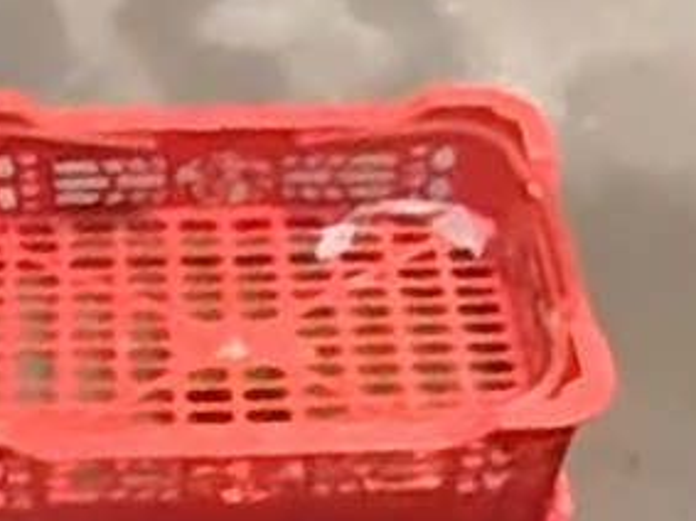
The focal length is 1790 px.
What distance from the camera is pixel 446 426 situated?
2.643 ft

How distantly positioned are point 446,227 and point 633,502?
177mm

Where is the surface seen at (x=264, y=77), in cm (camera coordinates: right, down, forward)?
(-5.1, -11.1, 108.7)

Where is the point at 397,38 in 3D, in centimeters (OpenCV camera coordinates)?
(3.1, -14.2, 115.2)

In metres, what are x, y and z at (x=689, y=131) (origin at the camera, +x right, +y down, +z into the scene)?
(0.207, -0.078, 1.103)

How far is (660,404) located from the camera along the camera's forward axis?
0.944 meters

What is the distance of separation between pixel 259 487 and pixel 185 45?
408mm

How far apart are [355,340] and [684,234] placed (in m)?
0.234

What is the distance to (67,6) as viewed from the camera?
115.0 centimetres

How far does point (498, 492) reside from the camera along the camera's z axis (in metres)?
0.842

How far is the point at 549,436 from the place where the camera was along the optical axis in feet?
2.620

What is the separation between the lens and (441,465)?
822 millimetres

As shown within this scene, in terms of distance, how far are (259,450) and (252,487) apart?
0.017m

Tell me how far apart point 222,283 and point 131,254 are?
54mm

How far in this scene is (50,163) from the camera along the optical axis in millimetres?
926

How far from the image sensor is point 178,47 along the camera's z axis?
1136mm

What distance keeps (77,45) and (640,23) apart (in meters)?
0.372

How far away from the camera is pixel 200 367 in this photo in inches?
34.61
